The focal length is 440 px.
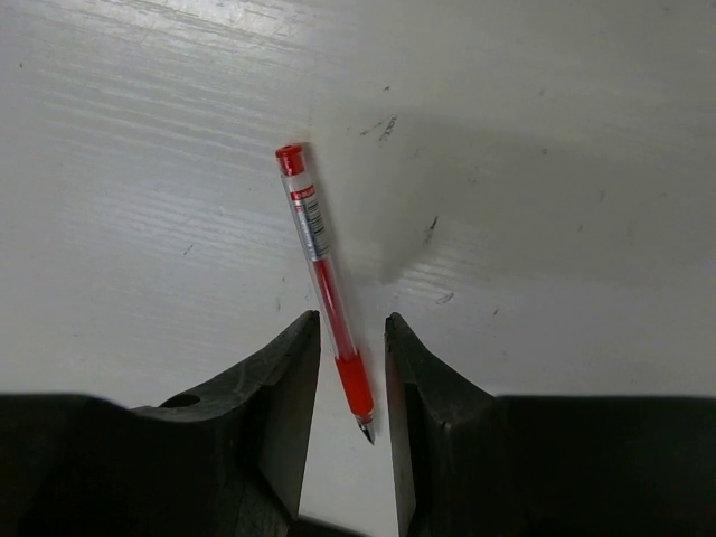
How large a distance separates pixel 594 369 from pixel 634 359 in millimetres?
16

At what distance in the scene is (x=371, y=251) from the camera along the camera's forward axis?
0.154 m

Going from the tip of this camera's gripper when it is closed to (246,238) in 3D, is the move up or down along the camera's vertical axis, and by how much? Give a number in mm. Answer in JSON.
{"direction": "up", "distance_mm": 28}

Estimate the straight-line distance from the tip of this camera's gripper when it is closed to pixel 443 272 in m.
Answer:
0.038

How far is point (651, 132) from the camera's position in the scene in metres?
0.130

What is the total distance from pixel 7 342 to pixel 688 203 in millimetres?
265

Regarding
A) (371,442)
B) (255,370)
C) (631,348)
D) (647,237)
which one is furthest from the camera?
(371,442)

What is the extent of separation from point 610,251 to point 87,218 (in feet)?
0.597

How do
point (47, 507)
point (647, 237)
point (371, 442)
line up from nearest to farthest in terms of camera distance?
point (47, 507) < point (647, 237) < point (371, 442)

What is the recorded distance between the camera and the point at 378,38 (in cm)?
12.1

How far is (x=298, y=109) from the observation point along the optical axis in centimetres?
13.1

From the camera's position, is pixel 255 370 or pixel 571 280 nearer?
pixel 255 370

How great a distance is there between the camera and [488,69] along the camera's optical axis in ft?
0.404

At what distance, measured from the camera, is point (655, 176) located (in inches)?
5.37

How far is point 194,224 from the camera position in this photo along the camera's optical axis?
15.2 centimetres

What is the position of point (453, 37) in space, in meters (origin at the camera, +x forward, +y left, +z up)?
(0.120, -0.024, 0.063)

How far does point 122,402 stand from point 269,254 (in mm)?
110

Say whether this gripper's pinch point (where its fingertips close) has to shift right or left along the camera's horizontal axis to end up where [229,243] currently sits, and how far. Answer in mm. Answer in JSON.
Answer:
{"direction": "left", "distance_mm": 43}

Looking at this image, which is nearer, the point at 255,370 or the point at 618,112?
the point at 255,370

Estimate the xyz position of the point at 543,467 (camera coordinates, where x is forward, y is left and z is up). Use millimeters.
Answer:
(31, -12, -14)

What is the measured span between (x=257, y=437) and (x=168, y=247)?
0.357 feet

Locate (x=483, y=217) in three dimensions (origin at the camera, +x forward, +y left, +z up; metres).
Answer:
(0.146, -0.039, 0.016)

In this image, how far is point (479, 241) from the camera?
0.493 ft

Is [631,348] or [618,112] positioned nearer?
[618,112]

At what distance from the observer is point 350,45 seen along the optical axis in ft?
0.399

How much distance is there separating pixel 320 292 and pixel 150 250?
63mm

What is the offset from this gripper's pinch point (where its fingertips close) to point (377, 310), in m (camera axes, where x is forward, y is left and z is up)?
(0.018, -0.009, 0.002)
